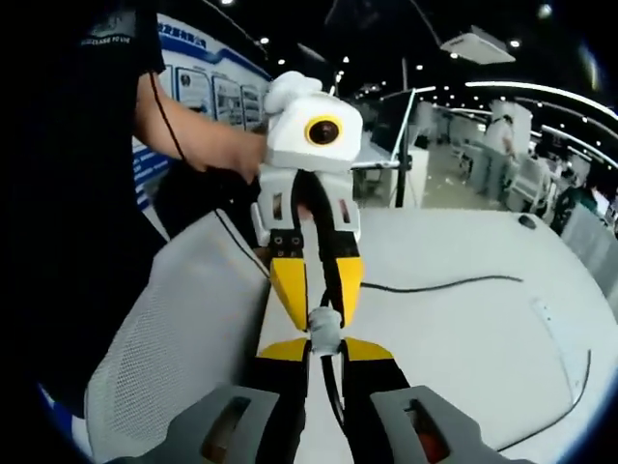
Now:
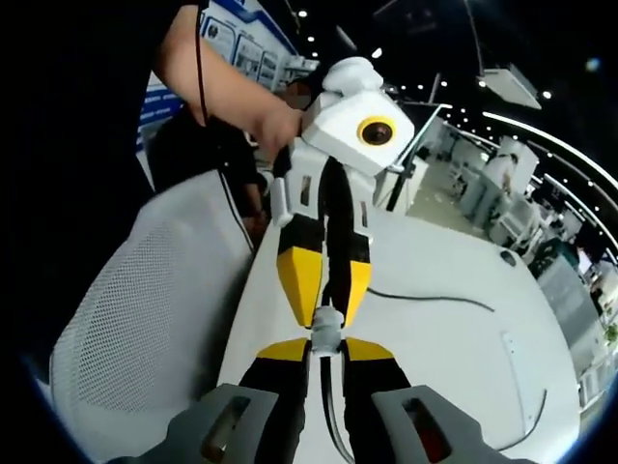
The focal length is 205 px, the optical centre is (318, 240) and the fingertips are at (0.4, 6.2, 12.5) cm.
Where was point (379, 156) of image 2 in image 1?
[337, 152]
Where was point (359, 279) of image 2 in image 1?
[349, 275]
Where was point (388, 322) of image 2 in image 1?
[410, 316]
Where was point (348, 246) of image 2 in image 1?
[332, 245]
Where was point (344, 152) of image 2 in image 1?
[305, 160]
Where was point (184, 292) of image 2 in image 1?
[209, 325]
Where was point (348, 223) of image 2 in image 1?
[328, 224]
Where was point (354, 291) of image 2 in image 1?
[346, 287]
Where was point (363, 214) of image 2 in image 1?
[344, 211]
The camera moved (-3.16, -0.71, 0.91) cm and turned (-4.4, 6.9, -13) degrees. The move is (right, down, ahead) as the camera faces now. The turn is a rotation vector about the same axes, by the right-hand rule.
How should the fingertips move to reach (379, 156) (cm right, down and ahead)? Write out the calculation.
Same point in image 1: (337, 152)
Lens distortion: too large to triangulate
Depth ≈ 13.2 cm
Right of the camera ≈ 4.4 cm
Down from the camera ≈ -6.0 cm
Offset = (right, down, depth) - fingertips = (4.4, -6.0, 13.2) - (0.4, 6.2, 12.5) = (4.0, -12.2, 0.7) cm
If I closed now, would that point be between the fingertips? no
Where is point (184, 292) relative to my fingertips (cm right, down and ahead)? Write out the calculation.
Same point in image 1: (209, 325)
Lens distortion: large, but it has little effect on this depth
Corrected for the turn = (209, 325) rotated by (4.4, -6.9, 13) degrees = (162, 283)
Shift in x = 162 - 184 = -22 px
Pixels from centre = 162 - 318 = -156 px
Depth = (focal length · move right - pixels from centre · move ahead) / shift = (205 · (-3.16) - (-156) · 0.91) / (-22) = (-647.8 - (-141.96)) / (-22) = -505.84 / (-22) = 23.0 cm
Right of the camera ≈ -18.2 cm
Down from the camera ≈ 7.0 cm
Offset = (right, down, depth) - fingertips = (-18.2, 7.0, 23.0) - (0.4, 6.2, 12.5) = (-18.6, 0.8, 10.5) cm
If I closed now, would that point be between the fingertips? no
